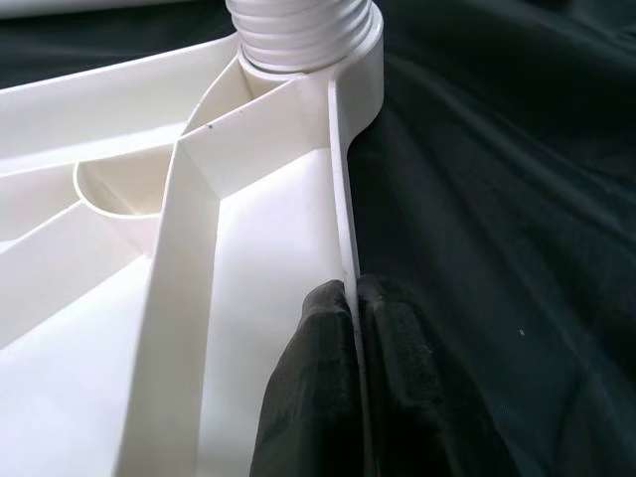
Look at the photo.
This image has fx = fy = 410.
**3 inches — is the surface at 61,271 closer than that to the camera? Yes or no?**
no

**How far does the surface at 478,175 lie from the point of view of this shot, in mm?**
152 millimeters

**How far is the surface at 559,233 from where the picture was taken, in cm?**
13.1 centimeters

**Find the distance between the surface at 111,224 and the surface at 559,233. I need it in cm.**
15.8 centimeters

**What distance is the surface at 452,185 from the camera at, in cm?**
15.2 centimeters

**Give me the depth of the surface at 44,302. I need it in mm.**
162 millimeters

